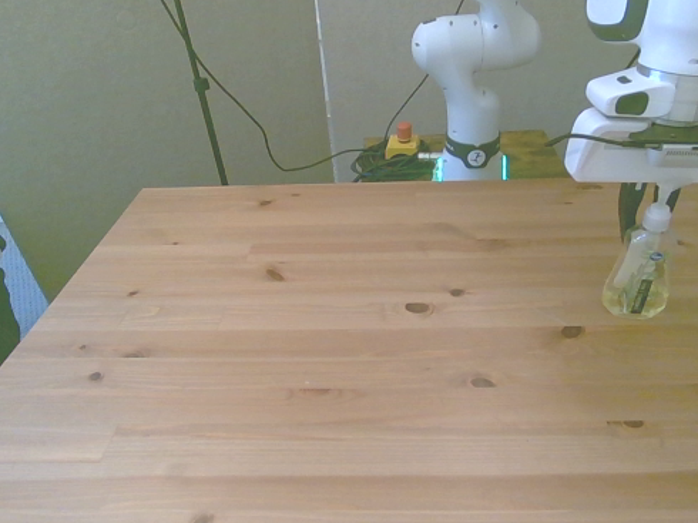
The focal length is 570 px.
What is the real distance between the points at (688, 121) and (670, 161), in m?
0.051
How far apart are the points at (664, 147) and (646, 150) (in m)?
0.019
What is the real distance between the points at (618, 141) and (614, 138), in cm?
0.6
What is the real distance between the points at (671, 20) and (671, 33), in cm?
1.2
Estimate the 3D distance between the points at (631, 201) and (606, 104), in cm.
13.3
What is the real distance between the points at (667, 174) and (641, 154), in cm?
4.0
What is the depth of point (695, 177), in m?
0.621
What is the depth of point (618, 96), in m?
0.564
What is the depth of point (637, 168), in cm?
61.5
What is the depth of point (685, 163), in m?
0.613
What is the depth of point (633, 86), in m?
0.569
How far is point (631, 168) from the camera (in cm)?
61.5
